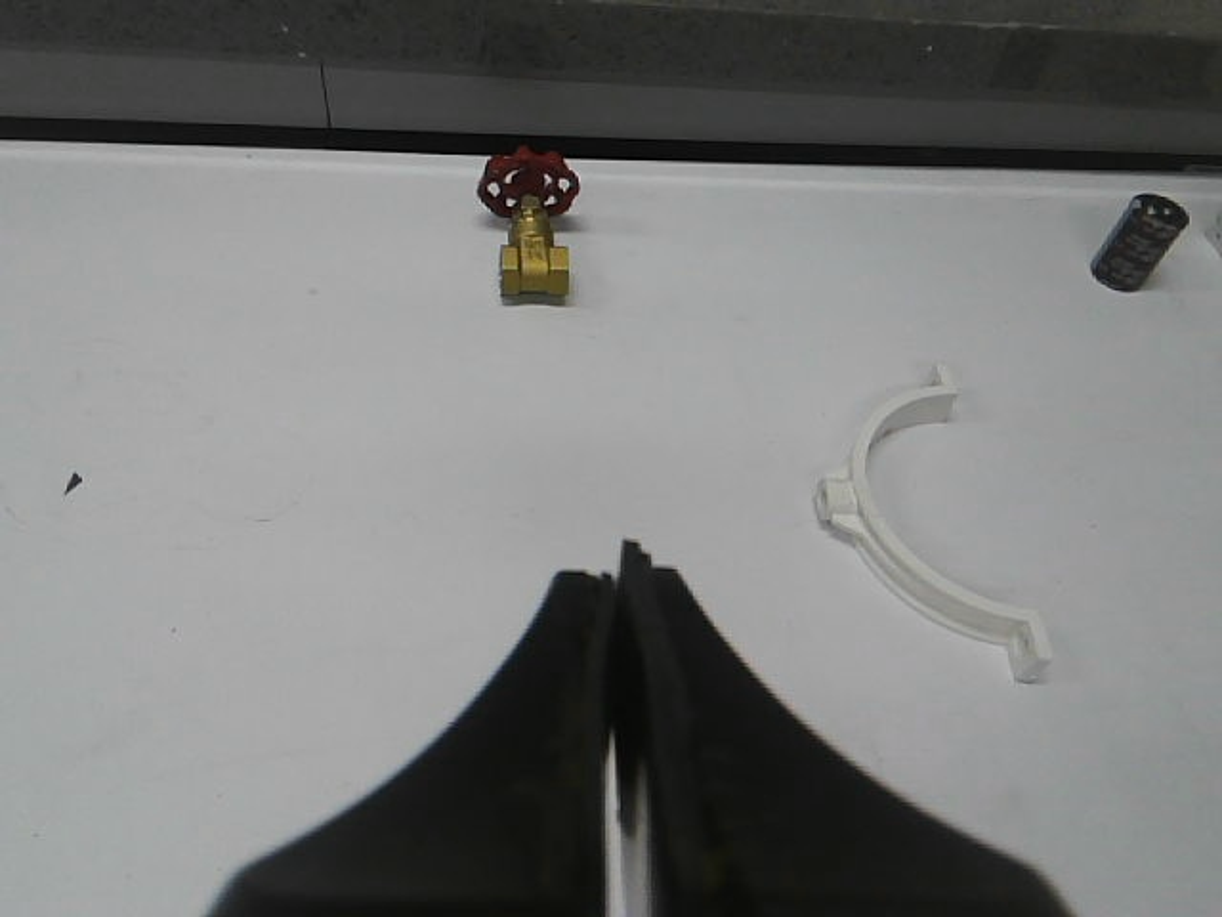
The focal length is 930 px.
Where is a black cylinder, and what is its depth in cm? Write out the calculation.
Pixel: (1152, 220)
Edges: (1116, 226), (1159, 258)
Span in pixels = sqrt((1159 - 1116)^2 + (258 - 226)^2) = 54 px
True span: about 2.7 cm
Distance from the camera = focal length * true span / span in pixels = 930 * 2.7 / 54 = 46.5 cm
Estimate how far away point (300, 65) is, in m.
0.49
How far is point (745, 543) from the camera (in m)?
0.39
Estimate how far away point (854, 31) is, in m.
0.49
